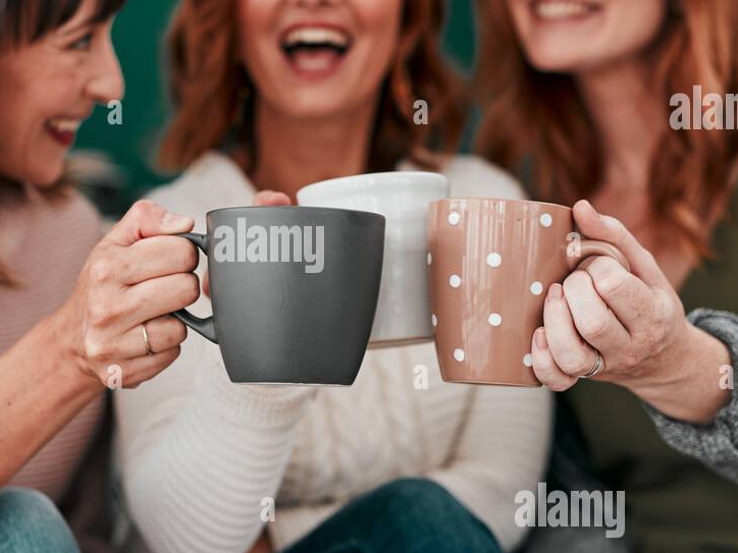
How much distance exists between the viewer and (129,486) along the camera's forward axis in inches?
40.4

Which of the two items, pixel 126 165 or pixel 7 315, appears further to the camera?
pixel 126 165

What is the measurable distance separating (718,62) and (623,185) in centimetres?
16

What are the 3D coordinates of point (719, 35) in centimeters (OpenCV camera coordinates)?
(37, -26, 126)

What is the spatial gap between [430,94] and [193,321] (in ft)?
2.46

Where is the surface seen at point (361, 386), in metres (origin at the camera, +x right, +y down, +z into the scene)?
(-0.01, 0.12, 1.21)

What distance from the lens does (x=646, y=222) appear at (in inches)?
49.4

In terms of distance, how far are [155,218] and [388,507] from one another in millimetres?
402

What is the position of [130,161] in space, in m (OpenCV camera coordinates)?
(-0.35, -0.17, 1.65)

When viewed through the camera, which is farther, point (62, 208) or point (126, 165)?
point (126, 165)

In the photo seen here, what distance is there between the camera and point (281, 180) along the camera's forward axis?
4.42 feet

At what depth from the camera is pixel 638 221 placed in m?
1.26

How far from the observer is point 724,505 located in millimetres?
1160

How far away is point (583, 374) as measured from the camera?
733mm

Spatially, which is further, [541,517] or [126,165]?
[126,165]

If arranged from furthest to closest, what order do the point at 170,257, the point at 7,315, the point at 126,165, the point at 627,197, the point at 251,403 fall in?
the point at 126,165, the point at 627,197, the point at 7,315, the point at 251,403, the point at 170,257

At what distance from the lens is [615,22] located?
125 cm

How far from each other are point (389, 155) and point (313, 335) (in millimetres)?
750

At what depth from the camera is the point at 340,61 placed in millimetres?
1273

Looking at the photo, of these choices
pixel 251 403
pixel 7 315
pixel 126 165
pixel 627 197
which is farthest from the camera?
pixel 126 165

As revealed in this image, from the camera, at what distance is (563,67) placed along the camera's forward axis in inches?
49.7

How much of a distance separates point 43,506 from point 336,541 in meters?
0.28

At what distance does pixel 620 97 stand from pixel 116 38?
56cm
